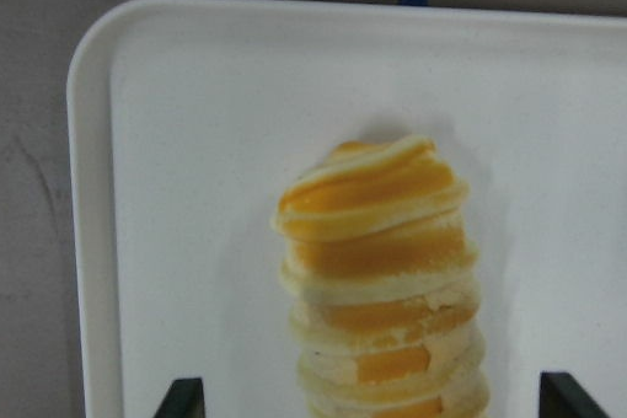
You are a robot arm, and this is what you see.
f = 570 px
Along the gripper's pointing direction, how far is the fingertip plane from the plate at 575,122?
A) 0.4 inches
B) 0.6 inches
C) 2.1 inches
D) 1.1 inches
C
Does the end effector need a leftward or rightward shift to align with the plate at 575,122?
A) left
B) right
B
